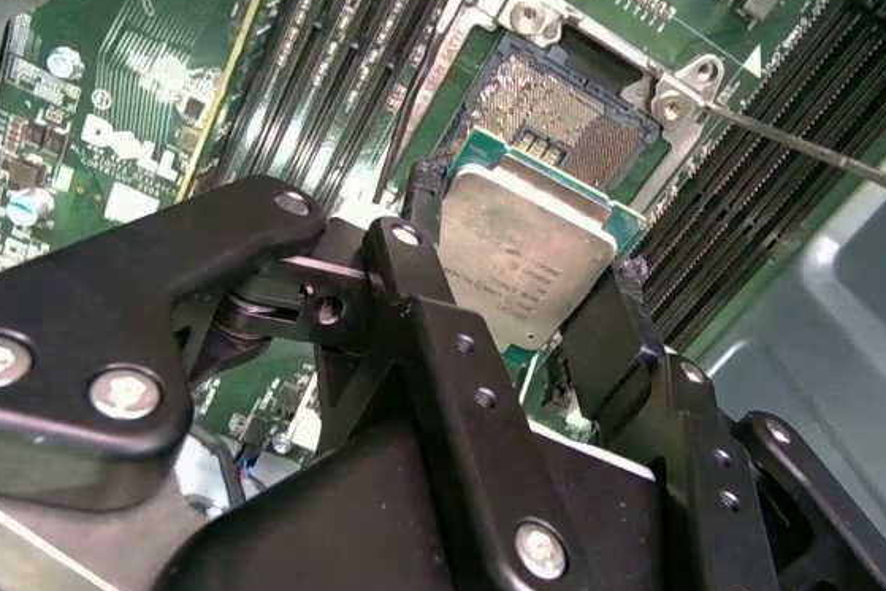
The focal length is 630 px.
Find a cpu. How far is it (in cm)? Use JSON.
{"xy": [525, 270], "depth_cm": 14.9}
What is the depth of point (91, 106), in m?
0.17
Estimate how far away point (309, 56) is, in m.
0.16
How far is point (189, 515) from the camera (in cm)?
6.3
